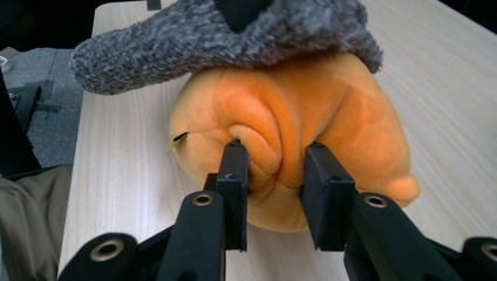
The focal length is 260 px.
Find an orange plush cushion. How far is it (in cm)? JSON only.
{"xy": [292, 103], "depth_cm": 9.0}
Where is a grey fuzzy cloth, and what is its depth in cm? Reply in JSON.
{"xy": [183, 42], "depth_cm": 11.1}
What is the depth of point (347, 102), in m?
0.09
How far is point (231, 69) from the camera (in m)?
0.11
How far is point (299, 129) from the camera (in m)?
0.09
